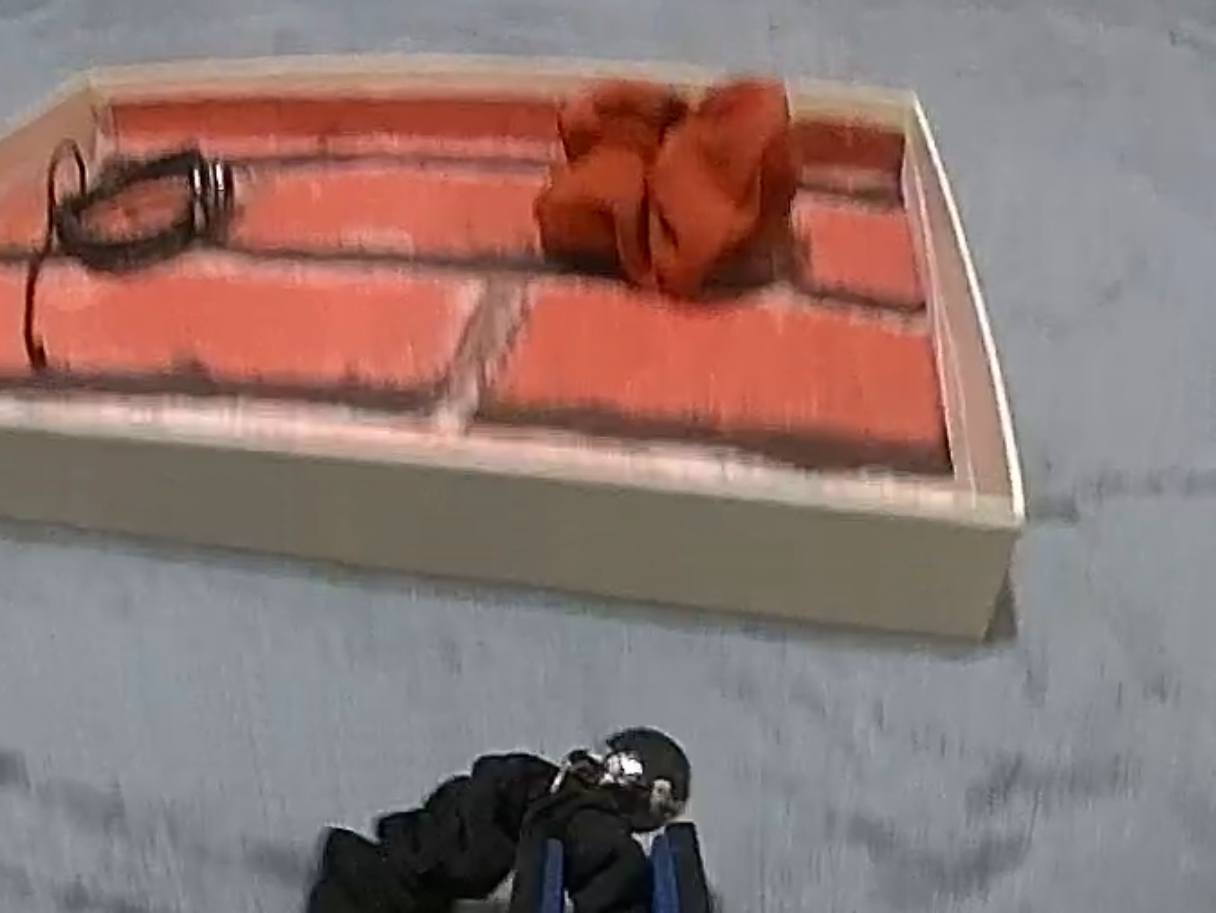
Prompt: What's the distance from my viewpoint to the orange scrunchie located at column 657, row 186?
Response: 28.8cm

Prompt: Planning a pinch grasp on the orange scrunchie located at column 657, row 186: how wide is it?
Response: 7.2cm

